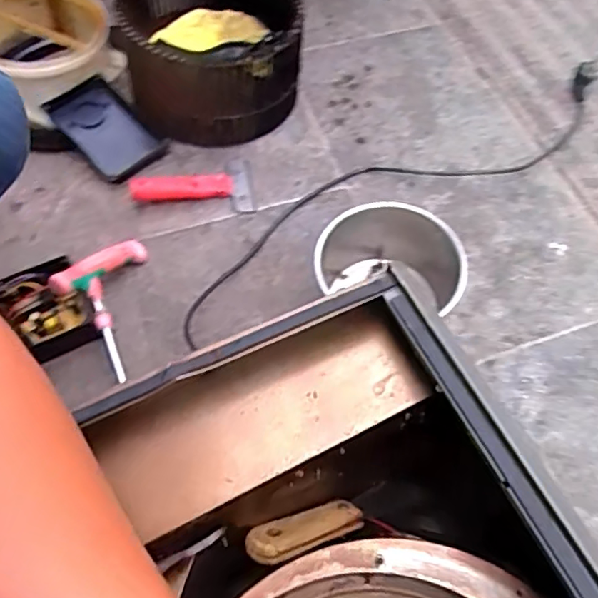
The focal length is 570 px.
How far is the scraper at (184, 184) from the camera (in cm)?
77.3
